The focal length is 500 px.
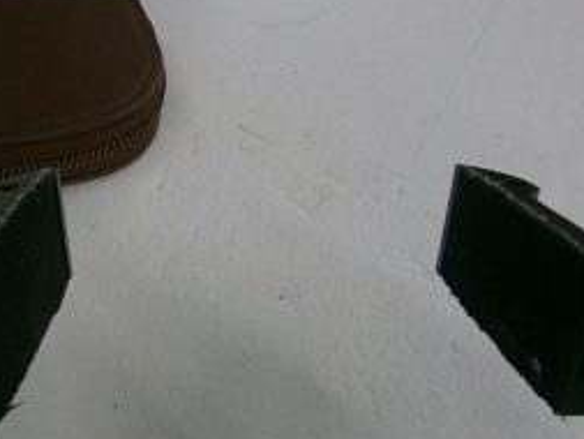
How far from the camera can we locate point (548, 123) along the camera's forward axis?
22.6 cm

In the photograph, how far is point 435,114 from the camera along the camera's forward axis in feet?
0.719

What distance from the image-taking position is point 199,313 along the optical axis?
0.482ft

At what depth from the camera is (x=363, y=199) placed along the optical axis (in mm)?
184

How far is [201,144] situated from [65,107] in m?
0.054

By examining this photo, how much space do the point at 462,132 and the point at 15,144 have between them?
16.8 centimetres

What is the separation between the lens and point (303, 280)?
16.0cm

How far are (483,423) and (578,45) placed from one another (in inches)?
8.11

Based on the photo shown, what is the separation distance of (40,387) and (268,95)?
5.54 inches

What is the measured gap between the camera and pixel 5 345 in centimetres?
7.4

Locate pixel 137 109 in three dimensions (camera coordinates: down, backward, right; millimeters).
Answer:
(-36, -159, -50)

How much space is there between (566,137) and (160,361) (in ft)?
0.607

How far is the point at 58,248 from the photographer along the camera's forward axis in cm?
9.7

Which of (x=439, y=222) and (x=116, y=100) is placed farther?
(x=439, y=222)

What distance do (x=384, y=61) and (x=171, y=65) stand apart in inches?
3.78

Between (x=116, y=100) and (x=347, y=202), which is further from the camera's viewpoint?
(x=347, y=202)

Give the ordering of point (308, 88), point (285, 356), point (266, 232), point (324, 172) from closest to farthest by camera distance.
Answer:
point (285, 356)
point (266, 232)
point (324, 172)
point (308, 88)

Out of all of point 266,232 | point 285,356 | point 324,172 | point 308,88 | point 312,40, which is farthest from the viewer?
point 312,40

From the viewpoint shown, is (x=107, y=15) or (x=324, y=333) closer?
(x=324, y=333)

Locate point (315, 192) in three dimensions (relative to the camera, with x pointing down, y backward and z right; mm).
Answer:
(-9, -183, 8)

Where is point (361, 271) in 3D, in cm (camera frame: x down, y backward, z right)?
(1.7, -16.6, 2.1)

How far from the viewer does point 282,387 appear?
13.8 cm

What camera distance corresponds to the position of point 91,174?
6.51 inches
